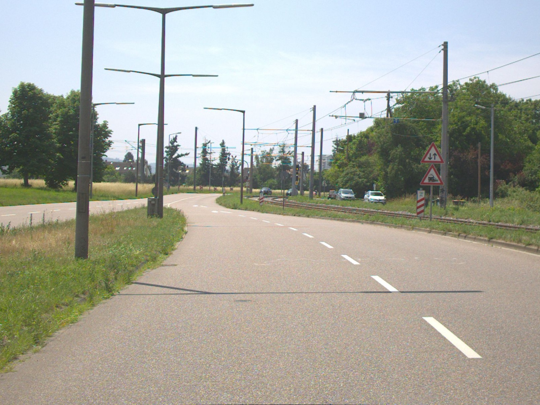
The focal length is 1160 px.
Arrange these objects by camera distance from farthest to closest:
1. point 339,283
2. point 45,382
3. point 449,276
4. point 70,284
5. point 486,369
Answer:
point 449,276 > point 339,283 > point 70,284 > point 486,369 > point 45,382

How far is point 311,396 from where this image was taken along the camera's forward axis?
8.13 meters

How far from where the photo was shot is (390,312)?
1345 centimetres

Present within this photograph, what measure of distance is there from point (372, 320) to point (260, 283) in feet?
15.9

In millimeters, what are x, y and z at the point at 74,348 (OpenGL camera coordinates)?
(-1766, -1313, -10458)

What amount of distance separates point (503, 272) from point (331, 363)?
9.98 meters

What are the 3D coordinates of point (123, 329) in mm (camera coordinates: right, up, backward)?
(-1510, -1300, -11915)

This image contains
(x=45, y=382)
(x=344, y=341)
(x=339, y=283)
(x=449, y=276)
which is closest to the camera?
(x=45, y=382)

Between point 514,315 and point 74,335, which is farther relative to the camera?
point 514,315

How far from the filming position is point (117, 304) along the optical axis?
1434 centimetres

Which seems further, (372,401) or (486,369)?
(486,369)

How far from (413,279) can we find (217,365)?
873 cm

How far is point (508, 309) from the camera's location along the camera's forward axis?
535 inches

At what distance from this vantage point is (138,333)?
11535mm

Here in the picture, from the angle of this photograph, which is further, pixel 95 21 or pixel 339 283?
pixel 95 21

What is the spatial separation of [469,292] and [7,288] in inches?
242

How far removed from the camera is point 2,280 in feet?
46.8

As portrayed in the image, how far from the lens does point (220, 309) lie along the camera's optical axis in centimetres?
1384

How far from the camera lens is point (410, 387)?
28.1 feet

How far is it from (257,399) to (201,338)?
3.26m

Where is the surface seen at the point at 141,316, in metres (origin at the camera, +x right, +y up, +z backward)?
(-1.43, -1.27, -12.95)

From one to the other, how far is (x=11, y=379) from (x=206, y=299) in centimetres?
617

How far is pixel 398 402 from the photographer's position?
798cm
